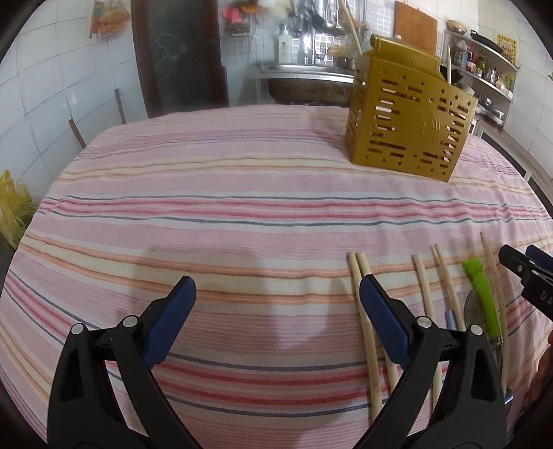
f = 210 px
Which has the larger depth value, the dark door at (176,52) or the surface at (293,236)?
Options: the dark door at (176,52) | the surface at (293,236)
the dark door at (176,52)
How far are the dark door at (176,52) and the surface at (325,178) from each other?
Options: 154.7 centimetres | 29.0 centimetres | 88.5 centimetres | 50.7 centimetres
154.7 centimetres
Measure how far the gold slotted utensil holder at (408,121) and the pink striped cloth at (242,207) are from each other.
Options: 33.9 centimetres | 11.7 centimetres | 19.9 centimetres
19.9 centimetres
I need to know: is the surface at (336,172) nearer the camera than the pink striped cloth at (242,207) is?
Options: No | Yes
No
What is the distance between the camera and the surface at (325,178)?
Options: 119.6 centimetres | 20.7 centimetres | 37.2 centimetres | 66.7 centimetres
20.7 centimetres
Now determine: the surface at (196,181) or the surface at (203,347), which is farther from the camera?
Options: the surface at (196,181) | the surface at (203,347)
the surface at (196,181)
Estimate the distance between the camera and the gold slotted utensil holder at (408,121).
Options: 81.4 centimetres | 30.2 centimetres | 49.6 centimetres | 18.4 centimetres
18.4 centimetres
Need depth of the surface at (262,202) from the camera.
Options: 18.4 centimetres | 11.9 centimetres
18.4 centimetres
